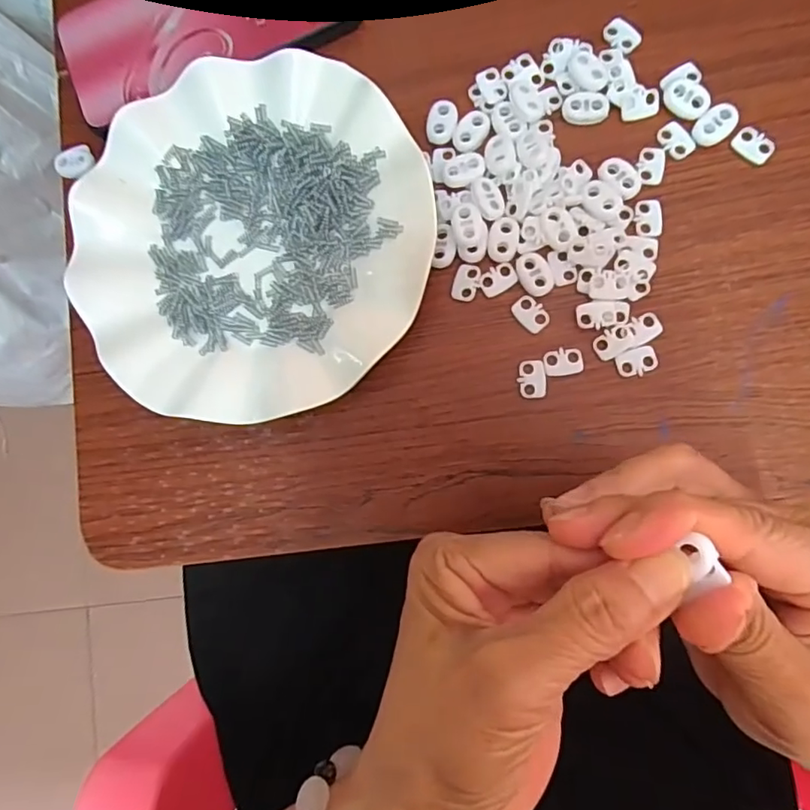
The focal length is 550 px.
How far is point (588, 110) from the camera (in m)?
0.276
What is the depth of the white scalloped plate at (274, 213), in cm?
28.3
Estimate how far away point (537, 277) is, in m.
0.272
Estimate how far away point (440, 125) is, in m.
0.285
